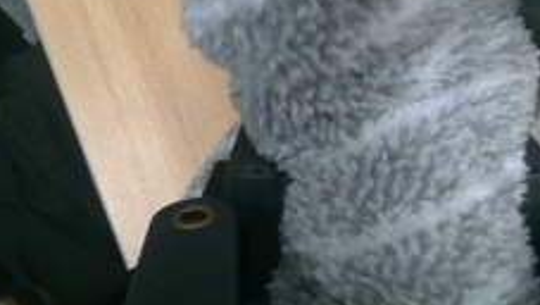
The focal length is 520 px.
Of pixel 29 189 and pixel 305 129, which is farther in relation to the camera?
pixel 29 189

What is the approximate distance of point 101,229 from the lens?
0.943ft

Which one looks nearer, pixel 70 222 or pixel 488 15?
pixel 488 15

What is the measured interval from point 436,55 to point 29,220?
272 mm

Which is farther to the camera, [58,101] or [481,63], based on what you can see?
[58,101]

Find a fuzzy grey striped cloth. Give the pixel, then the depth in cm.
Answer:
[393,113], 7.0 cm

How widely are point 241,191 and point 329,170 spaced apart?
0.045 feet

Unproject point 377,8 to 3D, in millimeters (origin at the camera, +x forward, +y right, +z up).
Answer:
(67, 14, 19)

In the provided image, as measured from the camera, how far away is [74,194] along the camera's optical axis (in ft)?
0.964

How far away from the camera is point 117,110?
20.4 cm

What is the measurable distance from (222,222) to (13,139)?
0.914 ft

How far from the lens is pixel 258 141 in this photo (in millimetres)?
82

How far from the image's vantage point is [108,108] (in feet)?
0.672

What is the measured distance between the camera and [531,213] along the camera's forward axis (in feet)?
0.235

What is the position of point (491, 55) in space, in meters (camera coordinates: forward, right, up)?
(0.068, 0.031, 0.013)

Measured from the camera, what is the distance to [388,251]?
69 millimetres

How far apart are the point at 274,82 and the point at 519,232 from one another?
40 millimetres

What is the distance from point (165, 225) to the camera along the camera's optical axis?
0.242ft
